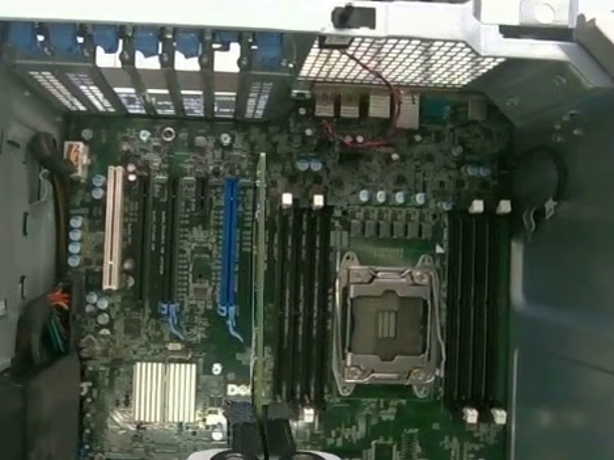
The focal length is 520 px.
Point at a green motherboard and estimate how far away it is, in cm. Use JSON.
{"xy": [216, 231], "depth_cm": 37.3}
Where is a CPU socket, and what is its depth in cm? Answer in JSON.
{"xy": [388, 336], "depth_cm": 37.1}
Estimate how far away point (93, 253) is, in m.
0.368
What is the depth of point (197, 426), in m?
0.367
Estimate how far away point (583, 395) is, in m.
0.300
